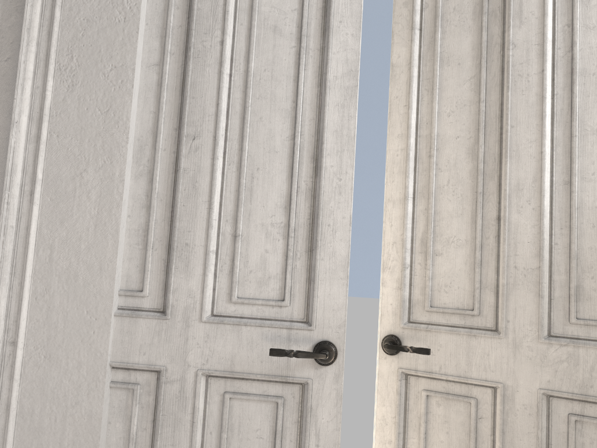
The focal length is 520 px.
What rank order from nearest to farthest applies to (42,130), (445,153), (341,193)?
1. (341,193)
2. (42,130)
3. (445,153)

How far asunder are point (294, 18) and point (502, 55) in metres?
0.80

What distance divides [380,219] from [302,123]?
41177 millimetres

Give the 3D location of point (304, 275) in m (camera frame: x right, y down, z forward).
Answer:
(0.02, 0.16, 1.72)

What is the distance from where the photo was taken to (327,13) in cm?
180

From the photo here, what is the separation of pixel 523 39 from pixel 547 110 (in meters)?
0.29

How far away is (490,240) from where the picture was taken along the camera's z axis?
6.21ft

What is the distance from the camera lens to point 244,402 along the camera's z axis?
67.1 inches

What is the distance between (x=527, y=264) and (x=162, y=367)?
1.30m

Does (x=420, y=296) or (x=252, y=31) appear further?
(x=420, y=296)

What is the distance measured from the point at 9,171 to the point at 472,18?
5.94ft

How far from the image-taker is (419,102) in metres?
2.09

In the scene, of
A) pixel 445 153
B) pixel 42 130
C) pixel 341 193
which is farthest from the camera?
pixel 445 153

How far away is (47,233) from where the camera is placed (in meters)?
1.80

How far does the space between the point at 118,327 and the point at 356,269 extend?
136 ft

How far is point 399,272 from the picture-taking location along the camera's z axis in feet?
6.66

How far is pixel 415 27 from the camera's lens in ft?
6.94

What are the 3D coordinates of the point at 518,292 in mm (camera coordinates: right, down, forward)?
(770, 224, 1808)

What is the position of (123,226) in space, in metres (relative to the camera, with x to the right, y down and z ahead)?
(-0.61, -0.01, 1.80)

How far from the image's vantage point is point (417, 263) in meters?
2.02

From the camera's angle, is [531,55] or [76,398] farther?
[531,55]

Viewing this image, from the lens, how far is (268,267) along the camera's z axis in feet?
5.71

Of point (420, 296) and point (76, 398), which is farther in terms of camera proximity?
point (420, 296)
